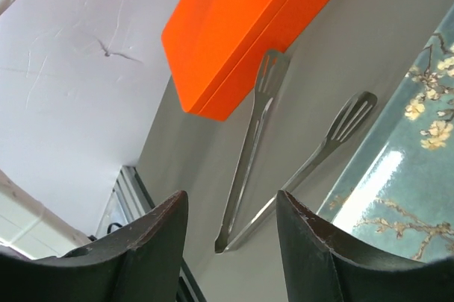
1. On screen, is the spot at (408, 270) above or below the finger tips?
Below
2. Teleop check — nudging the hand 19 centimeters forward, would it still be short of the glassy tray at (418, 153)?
No
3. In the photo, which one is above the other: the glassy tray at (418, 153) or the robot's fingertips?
The glassy tray at (418, 153)
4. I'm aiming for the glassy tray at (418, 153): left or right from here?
Right
